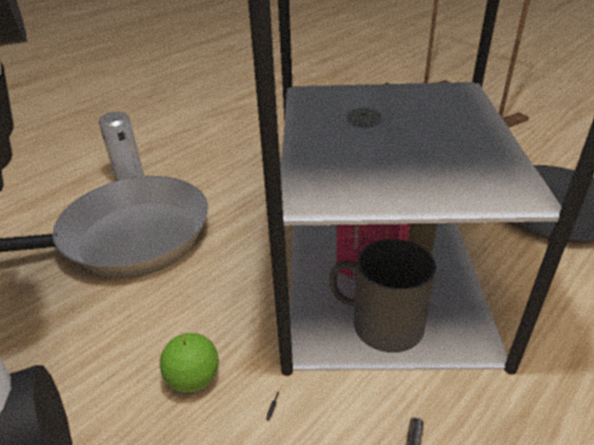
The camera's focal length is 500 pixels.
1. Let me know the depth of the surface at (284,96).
The z-distance from the camera to the surface at (284,96) is 732 millimetres.
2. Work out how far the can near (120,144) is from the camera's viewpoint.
From the lens, the can near (120,144) is about 895 millimetres away.
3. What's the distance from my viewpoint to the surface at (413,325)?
Relative to the camera, the surface at (413,325) sits at a depth of 598 millimetres.
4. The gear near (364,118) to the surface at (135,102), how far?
The distance from the gear near (364,118) to the surface at (135,102) is 828 millimetres.
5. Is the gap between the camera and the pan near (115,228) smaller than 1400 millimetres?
yes
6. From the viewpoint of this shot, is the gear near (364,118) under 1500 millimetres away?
yes
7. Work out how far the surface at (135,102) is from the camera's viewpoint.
The z-distance from the camera to the surface at (135,102) is 1269 millimetres.
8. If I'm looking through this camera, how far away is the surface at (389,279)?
The distance from the camera to the surface at (389,279) is 667 millimetres.
